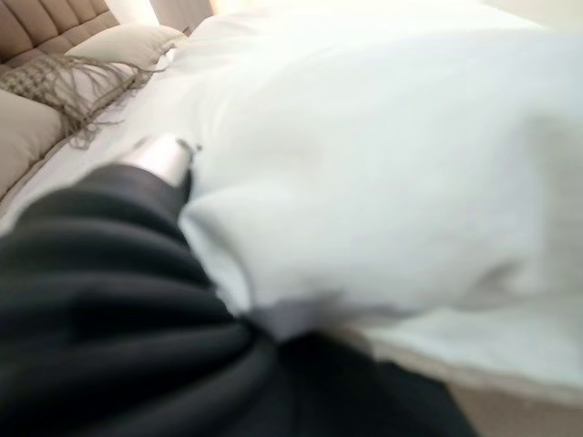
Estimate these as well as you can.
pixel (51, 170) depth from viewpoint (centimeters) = 63.4
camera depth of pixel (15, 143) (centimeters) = 64.5
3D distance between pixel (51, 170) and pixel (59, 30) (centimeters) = 94.3
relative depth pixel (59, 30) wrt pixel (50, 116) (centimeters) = 40.0
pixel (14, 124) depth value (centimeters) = 67.0
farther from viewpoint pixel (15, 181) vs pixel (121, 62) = pixel (121, 62)
